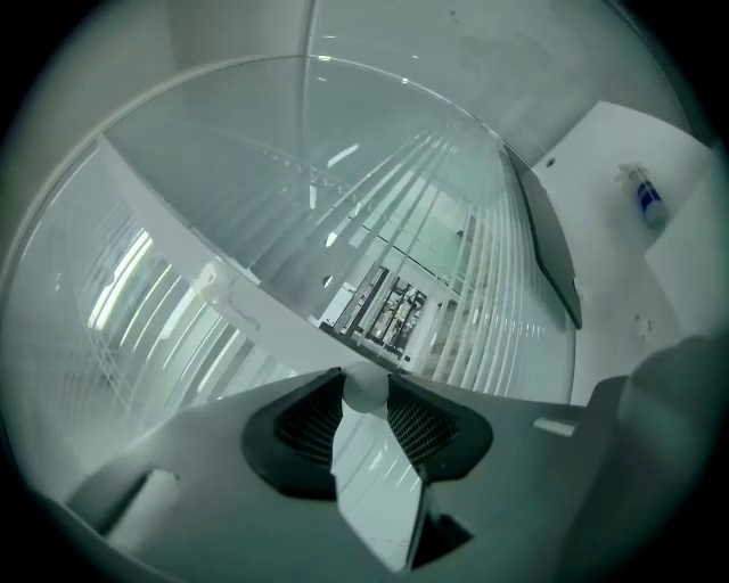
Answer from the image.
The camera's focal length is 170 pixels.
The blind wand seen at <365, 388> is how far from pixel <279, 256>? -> 12.8 cm.
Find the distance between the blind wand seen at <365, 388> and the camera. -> 10.6 cm.
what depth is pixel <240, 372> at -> 10.7 cm.
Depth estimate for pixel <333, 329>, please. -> 13.3 cm.
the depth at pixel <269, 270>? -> 13.7 cm.
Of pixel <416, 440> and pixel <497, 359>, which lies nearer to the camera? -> Pixel <416, 440>.
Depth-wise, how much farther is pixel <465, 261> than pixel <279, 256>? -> 6.0 cm.
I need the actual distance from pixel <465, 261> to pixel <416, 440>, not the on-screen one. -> 20.5 cm.
